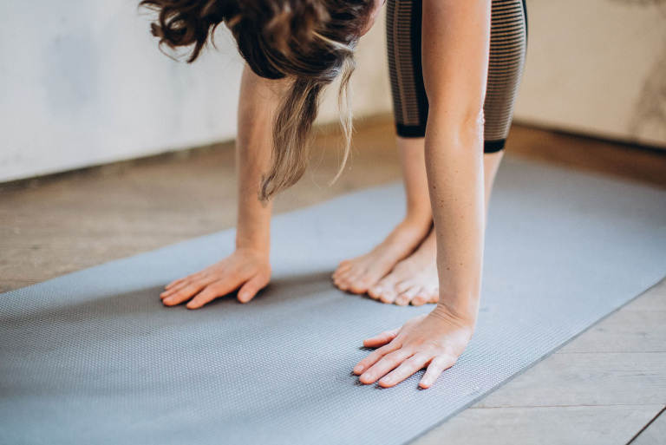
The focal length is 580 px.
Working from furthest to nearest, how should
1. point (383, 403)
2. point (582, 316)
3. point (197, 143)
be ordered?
point (197, 143) → point (582, 316) → point (383, 403)

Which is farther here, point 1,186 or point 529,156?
point 529,156

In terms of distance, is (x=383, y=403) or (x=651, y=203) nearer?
(x=383, y=403)

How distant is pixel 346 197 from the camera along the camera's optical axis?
1.61 m

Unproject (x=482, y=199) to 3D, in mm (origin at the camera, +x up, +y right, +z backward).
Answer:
(33, 219, -843)

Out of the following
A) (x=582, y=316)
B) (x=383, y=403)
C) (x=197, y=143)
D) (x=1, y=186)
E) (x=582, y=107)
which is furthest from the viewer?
(x=582, y=107)

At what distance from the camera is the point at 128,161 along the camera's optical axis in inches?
71.1

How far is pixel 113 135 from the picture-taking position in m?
1.73

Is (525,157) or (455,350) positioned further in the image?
(525,157)

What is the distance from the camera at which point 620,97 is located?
228 centimetres

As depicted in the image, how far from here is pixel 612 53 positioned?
225 cm

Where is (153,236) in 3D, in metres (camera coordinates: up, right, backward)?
(-0.03, -0.41, -1.33)

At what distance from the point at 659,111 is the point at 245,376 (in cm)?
205

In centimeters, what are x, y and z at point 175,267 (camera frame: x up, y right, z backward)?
(-9, -31, -115)

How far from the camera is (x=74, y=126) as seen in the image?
1.63 meters

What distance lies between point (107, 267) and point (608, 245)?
110 cm

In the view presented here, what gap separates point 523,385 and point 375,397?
224 millimetres

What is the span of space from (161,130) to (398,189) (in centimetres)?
78

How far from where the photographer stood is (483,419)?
0.76 m

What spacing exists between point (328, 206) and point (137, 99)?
0.71 metres

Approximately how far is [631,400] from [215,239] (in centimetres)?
86

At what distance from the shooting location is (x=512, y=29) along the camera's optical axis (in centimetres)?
100

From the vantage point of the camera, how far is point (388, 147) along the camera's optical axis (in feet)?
7.22
